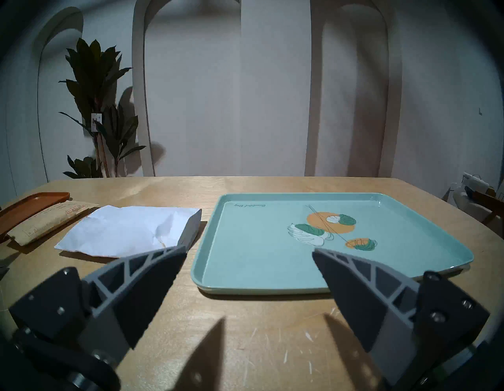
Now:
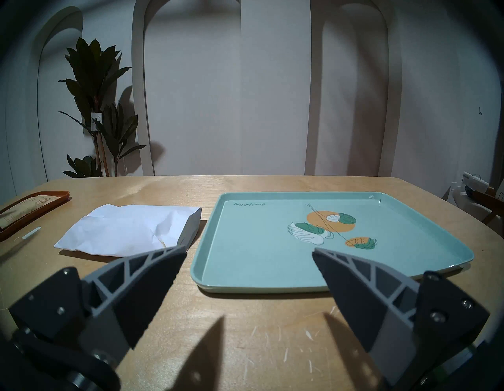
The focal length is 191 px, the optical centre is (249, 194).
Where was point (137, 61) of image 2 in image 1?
[137, 61]
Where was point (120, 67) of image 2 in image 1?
[120, 68]
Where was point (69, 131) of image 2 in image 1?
[69, 132]
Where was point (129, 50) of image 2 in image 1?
[129, 51]
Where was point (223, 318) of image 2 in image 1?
[223, 319]
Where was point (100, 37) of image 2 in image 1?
[100, 38]
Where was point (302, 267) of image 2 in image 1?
[302, 269]
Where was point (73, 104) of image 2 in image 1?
[74, 105]
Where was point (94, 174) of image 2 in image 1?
[94, 175]
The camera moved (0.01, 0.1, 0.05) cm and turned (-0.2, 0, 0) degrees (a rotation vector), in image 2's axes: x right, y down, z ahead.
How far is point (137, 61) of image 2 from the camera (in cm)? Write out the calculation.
In image 1: (137, 61)
Lens distortion: too large to triangulate
Estimated depth ≈ 126.2 cm
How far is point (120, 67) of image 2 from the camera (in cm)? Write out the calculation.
In image 1: (120, 68)
Lens distortion: too large to triangulate
Estimated depth ≈ 119.8 cm
